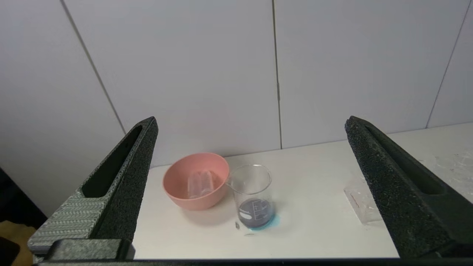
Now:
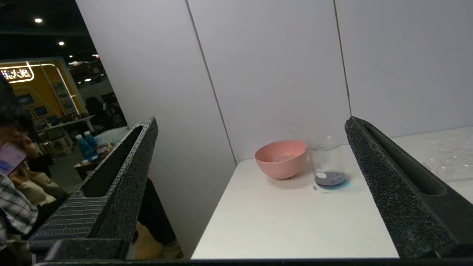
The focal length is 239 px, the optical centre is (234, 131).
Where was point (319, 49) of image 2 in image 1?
[246, 40]
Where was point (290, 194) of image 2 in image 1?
[209, 236]
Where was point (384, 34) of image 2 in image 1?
[324, 30]
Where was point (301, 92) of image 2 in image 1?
[223, 93]
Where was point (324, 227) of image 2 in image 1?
out of view
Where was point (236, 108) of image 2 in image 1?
[138, 109]
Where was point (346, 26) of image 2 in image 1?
[281, 14]
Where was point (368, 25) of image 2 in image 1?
[307, 16]
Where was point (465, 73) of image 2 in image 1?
[392, 83]
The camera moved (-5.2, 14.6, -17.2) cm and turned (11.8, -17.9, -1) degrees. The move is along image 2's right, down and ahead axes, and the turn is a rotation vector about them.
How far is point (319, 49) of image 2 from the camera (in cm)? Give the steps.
Same point in image 1: (246, 40)
Lens distortion: small
With the camera's turn undone = (246, 40) rotated by (-11.8, 17.9, 1) degrees = (323, 90)
Shift in y = 90 - 49 = 41 px
Pixels from centre = 90 - 131 = -41 px
Depth = (focal length · move down - pixels from centre · move ahead) / shift = (239 · 14.6 - (-41) · (-17.2)) / 41 = (3489.4 - 705.2) / 41 = 2784.2 / 41 = 67.9 cm
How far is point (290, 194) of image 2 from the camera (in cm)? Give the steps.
Same point in image 1: (209, 236)
Lens distortion: small
With the camera's turn undone = (209, 236) rotated by (-11.8, 17.9, 1) degrees = (284, 304)
Shift in y = 304 - 194 = 110 px
Pixels from centre = 304 - 131 = 173 px
Depth = (focal length · move down - pixels from centre · move ahead) / shift = (239 · 14.6 - 173 · (-17.2)) / 110 = (3489.4 - (-2975.6)) / 110 = 6465 / 110 = 58.8 cm
